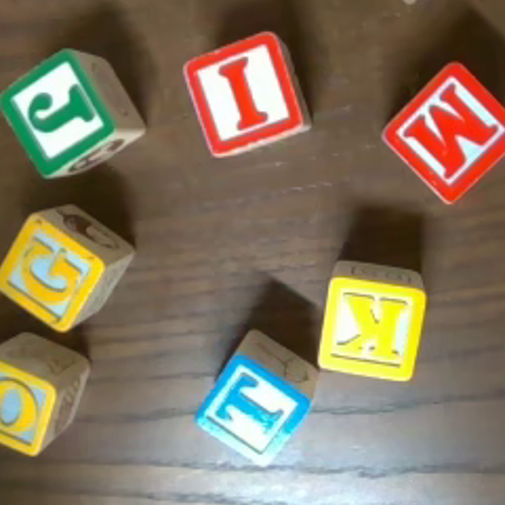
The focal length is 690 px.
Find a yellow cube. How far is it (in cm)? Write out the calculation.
Pixel: (377, 297)
Edge pixels: (327, 313), (422, 329)
Span in the image = sqrt((422 - 327)^2 + (329 - 313)^2) = 96 px
Real span ≈ 3.0 cm
Distance from the camera = focal length * real span / span in the image = 690 * 3.0 / 96 = 21.6 cm
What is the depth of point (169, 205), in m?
0.245
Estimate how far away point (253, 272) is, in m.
0.246
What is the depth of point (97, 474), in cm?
27.4
